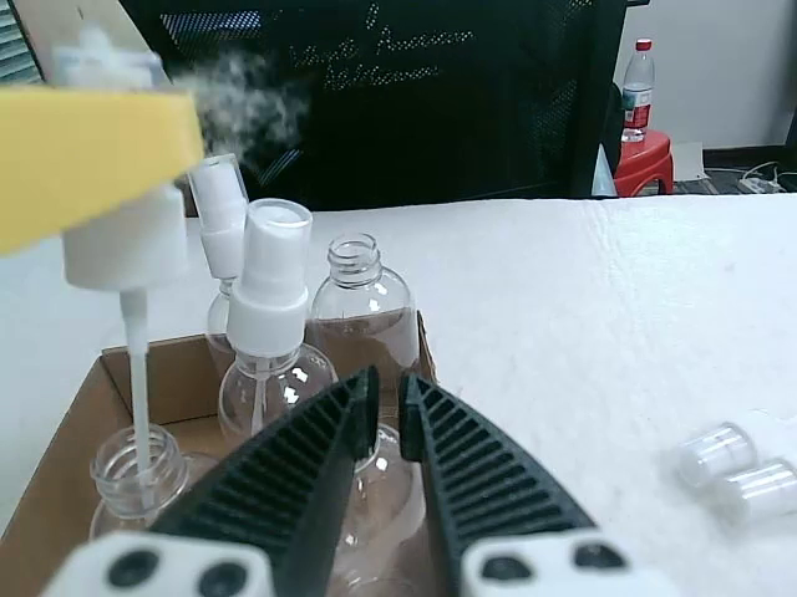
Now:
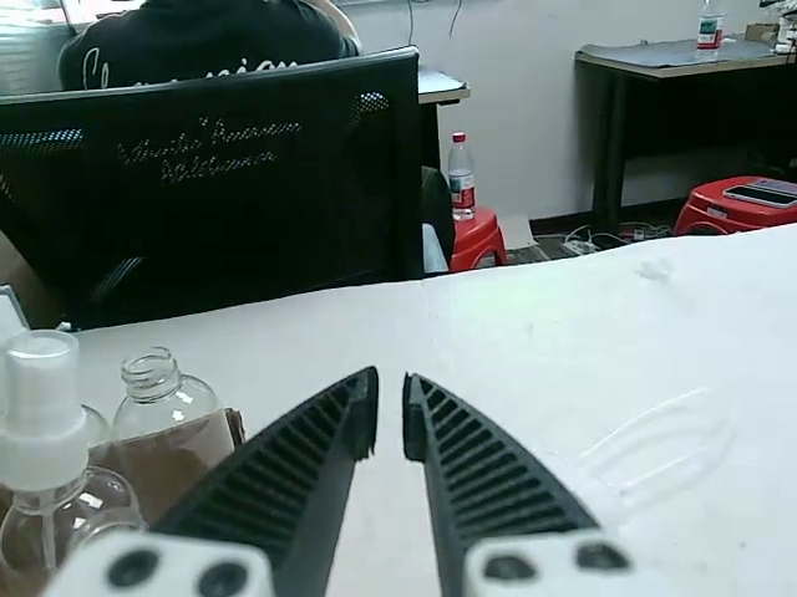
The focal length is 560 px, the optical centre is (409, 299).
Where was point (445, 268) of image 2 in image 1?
[613, 192]
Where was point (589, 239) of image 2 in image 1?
[774, 178]
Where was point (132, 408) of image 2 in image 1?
[333, 291]
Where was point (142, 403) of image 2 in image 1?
[343, 287]
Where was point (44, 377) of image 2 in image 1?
[279, 247]
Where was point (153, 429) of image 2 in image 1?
[350, 315]
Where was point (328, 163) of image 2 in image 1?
[511, 61]
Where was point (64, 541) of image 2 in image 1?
[272, 408]
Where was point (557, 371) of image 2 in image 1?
[759, 323]
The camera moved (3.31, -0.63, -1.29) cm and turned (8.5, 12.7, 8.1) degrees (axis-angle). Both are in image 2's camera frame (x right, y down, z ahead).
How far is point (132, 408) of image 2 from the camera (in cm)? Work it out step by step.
Same point in image 1: (333, 291)
Lens distortion: small
With the camera's turn undone = (333, 291) rotated by (-8.5, -12.7, -8.1) degrees = (205, 397)
Parallax in x = 205 − 132 = 73 px
Pixels from centre = 205 − 409 = -204 px
Depth = (focal length × move right − pixels from centre × move ahead) ÷ parallax = (560 × 3.31 − (-204) × (-1.29)) ÷ 73 = (1853.6 − 263.16) ÷ 73 = 1590.44 ÷ 73 = 21.8 cm
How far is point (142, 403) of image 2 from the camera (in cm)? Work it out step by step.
Same point in image 1: (343, 287)
Lens distortion: small
With the camera's turn undone = (343, 287) rotated by (-8.5, -12.7, -8.1) degrees = (215, 391)
Parallax in x = 215 − 142 = 73 px
Pixels from centre = 215 − 409 = -194 px
Depth = (focal length × move right − pixels from centre × move ahead) ÷ parallax = (560 × 3.31 − (-194) × (-1.29)) ÷ 73 = (1853.6 − 250.26) ÷ 73 = 1603.34 ÷ 73 = 22.0 cm
